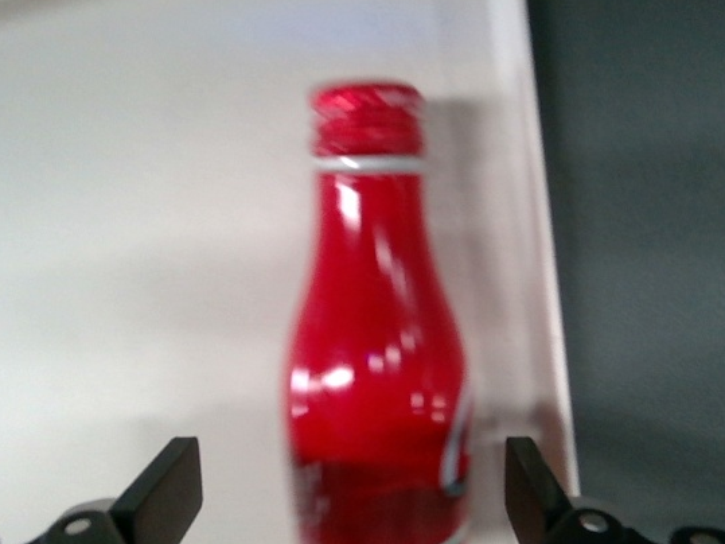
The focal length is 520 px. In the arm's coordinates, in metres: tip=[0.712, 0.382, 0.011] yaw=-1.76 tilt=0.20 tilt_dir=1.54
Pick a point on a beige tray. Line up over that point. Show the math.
Beige tray: at (119, 214)
Where the gripper would land: (347, 446)
Error right in the picture ≈ -0.087 m
Error up in the picture ≈ 0.069 m
Picture right, in the arm's axes = (cos(yaw), sin(yaw)) = (cos(-1.76), sin(-1.76)) = (-0.188, -0.982)
Picture up, in the arm's axes = (-sin(yaw), cos(yaw)) = (0.982, -0.188)
Move = error right × picture right + error up × picture up = -0.087 × (-0.188, -0.982) + 0.069 × (0.982, -0.188) = (0.084, 0.072) m
Goal = tip + move = (0.712, 0.382) + (0.084, 0.072) = (0.796, 0.454) m
Distance to move = √(0.084² + 0.072²) = 0.111 m
Lined up to begin with (within 0.02 m)? 0.111 ≥ 0.02, so no
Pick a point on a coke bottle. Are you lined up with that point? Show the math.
Coke bottle: at (374, 376)
Where the gripper would land: (347, 446)
Error right in the picture ≈ 0.012 m
Error up in the picture ≈ 0.028 m
Picture right, in the arm's axes = (cos(yaw), sin(yaw)) = (cos(-1.76), sin(-1.76)) = (-0.188, -0.982)
Picture up, in the arm's axes = (-sin(yaw), cos(yaw)) = (0.982, -0.188)
Move = error right × picture right + error up × picture up = 0.012 × (-0.188, -0.982) + 0.028 × (0.982, -0.188) = (0.025, -0.017) m
Goal = tip + move = (0.712, 0.382) + (0.025, -0.017) = (0.737, 0.365) m
Distance to move = √(0.025² + (-0.017)²) = 0.030 m
Lined up (within 0.02 m)? 0.030 ≥ 0.02, so no
